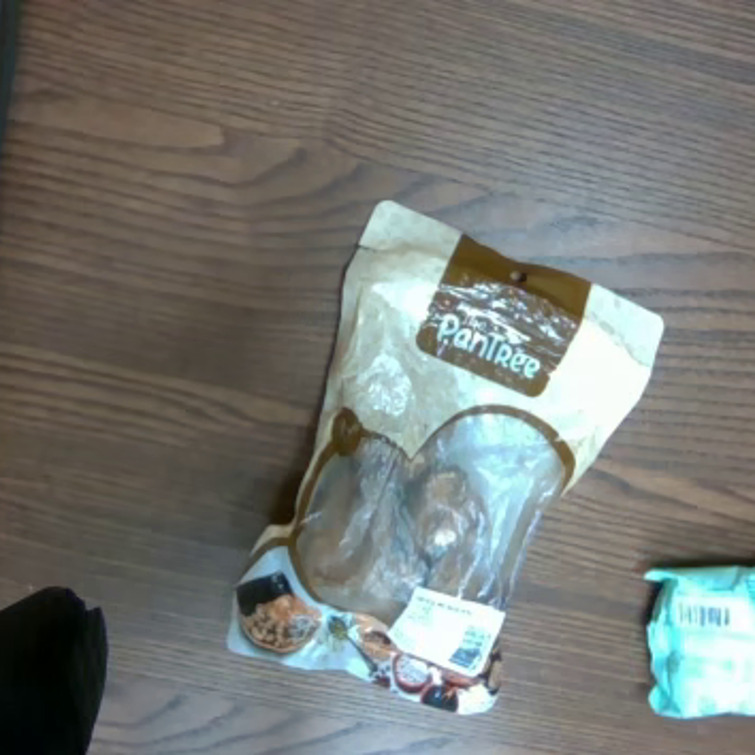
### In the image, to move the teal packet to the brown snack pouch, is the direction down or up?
up

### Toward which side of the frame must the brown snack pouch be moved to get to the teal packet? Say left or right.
right

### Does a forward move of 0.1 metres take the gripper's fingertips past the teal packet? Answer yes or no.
no

